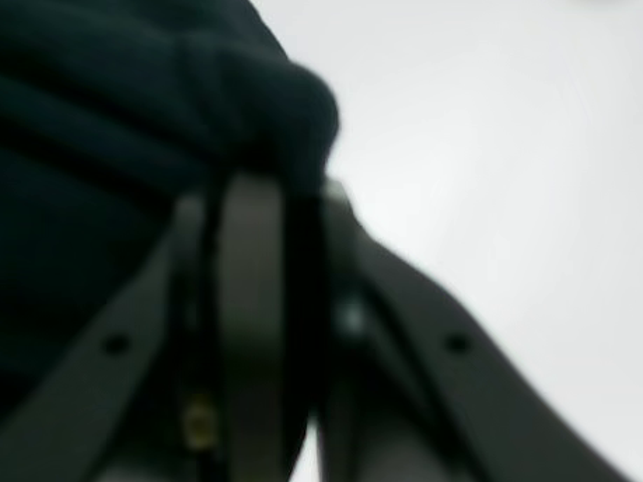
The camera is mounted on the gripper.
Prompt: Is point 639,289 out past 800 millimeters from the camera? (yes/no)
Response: No.

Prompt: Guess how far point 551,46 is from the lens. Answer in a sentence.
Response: Looking through the camera, point 551,46 is about 440 millimeters away.

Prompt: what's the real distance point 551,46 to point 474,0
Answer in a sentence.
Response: The real-world distance between point 551,46 and point 474,0 is approximately 50 millimeters.

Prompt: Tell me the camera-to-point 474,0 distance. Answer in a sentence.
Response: Point 474,0 appears at a camera distance of 444 millimeters.

